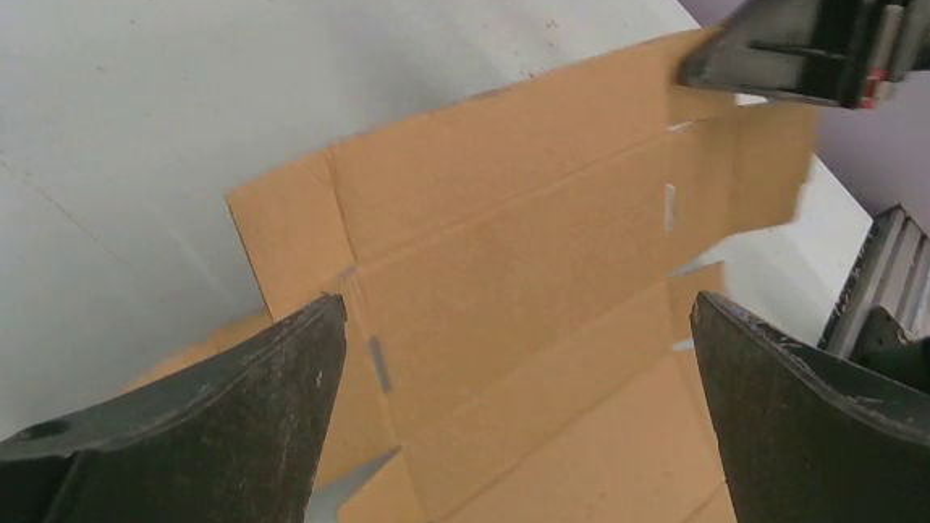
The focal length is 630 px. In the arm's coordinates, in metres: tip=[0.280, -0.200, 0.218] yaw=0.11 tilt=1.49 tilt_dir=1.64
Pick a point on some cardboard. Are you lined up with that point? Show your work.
Cardboard: pixel (502, 235)
Where the gripper would land if lowered straight down: (339, 444)
Gap right in the image ≈ 0.042 m
Gap up in the image ≈ 0.080 m
Image right, in the arm's axes = (cos(yaw), sin(yaw)) = (cos(0.11), sin(0.11)) = (0.994, 0.110)
Image up, in the arm's axes = (-sin(yaw), cos(yaw)) = (-0.110, 0.994)
Move = gap right × image right + gap up × image up = 0.042 × (0.994, 0.110) + 0.080 × (-0.110, 0.994) = (0.033, 0.084) m
New position = tip + move = (0.280, -0.200) + (0.033, 0.084) = (0.313, -0.116) m
Length of the move = √(0.033² + 0.084²) = 0.090 m
Lined up (within 0.02 m)? 0.090 ≥ 0.02, so no
